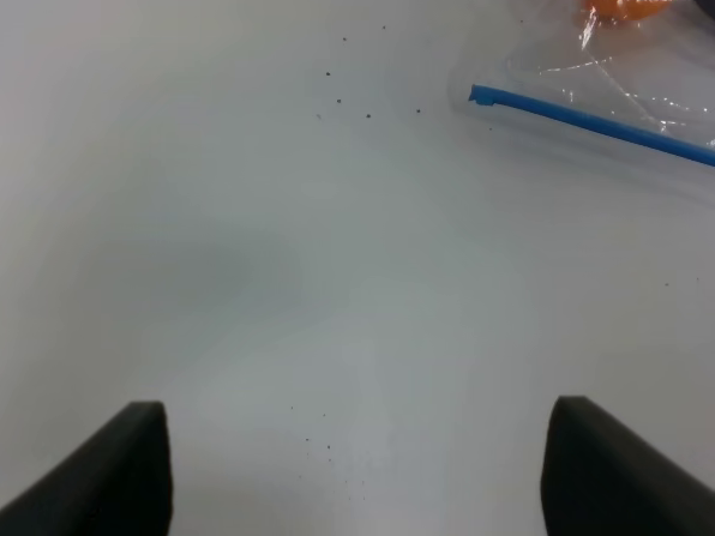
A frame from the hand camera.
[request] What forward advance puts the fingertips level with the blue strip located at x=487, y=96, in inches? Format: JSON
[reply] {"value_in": 14.8}
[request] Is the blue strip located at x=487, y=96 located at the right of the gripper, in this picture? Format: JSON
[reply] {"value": true}
